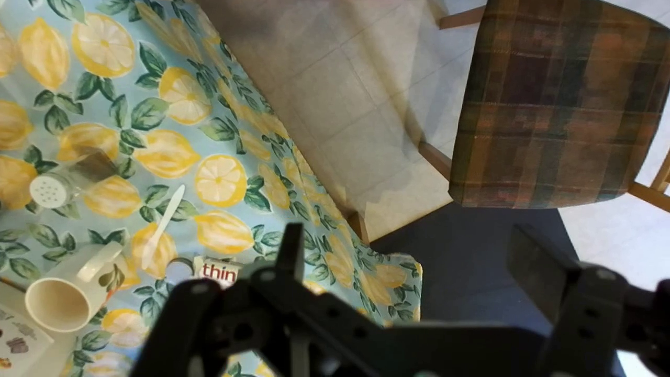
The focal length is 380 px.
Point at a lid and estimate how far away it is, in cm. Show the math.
Pixel: (49, 191)
Edges: (30, 191), (69, 191)
Size in the image = 69 - 30 = 39 px
Physical size: about 4.4 cm
Depth = focal length * physical size / size in the image = 380 * 4.4 / 39 = 42.9 cm
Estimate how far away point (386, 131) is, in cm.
132.6
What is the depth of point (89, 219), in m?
0.560
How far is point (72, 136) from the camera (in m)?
0.518
